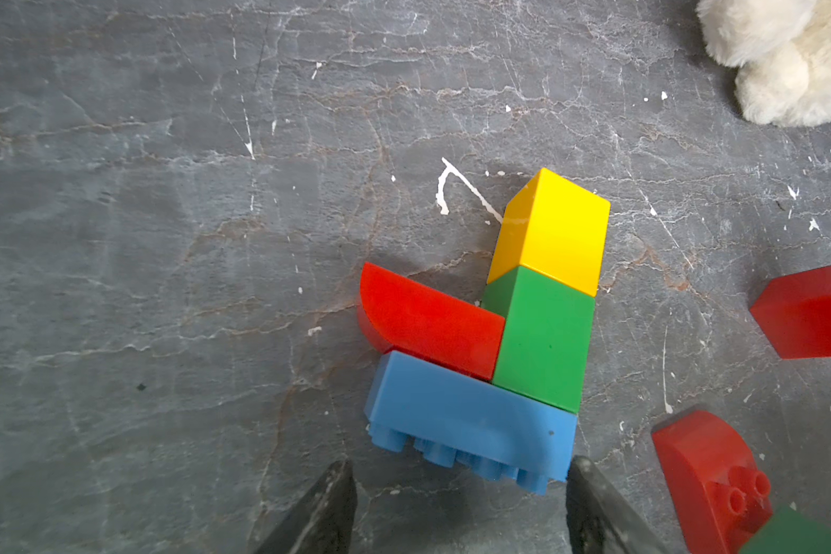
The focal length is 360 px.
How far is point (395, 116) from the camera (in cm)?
15.5
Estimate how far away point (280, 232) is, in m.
0.130
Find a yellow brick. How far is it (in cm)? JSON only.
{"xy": [551, 240], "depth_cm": 12.8}
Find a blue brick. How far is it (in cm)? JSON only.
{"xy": [473, 423], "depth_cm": 10.5}
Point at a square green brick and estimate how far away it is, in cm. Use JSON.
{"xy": [547, 311], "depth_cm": 12.2}
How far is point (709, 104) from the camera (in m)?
0.229
